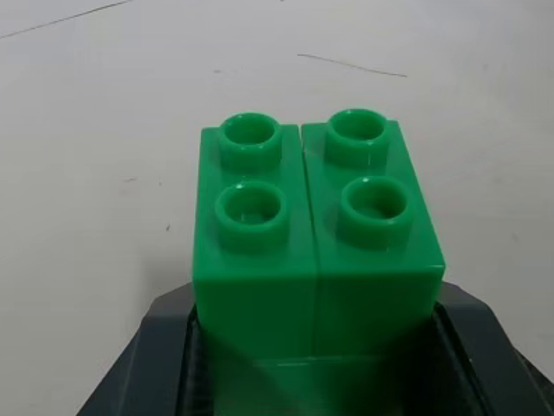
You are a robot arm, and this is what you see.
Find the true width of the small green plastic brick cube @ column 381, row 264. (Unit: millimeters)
Approximately 16 mm.

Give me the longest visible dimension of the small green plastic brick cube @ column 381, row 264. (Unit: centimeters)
Approximately 3.8 cm.

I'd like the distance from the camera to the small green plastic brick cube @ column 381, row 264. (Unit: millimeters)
Approximately 71 mm.

